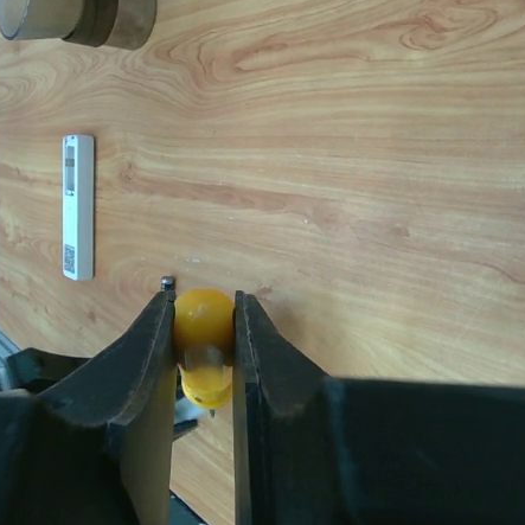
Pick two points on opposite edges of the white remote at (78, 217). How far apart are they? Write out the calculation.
Actual span ~ 14.7 cm
Edge pixels: (78, 135), (78, 280)
Span in pixels = 280 - 135 = 145 px
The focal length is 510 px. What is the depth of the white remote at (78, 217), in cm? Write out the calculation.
Depth = focal length * actual span / span in pixels = 510 * 14.7 / 145 = 51.7 cm
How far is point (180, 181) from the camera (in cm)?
41.1
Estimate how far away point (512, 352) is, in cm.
22.4
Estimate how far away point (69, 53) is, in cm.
55.6
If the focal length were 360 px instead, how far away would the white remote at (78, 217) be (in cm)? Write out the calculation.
Depth = focal length * actual span / span in pixels = 360 * 14.7 / 145 = 36.5 cm
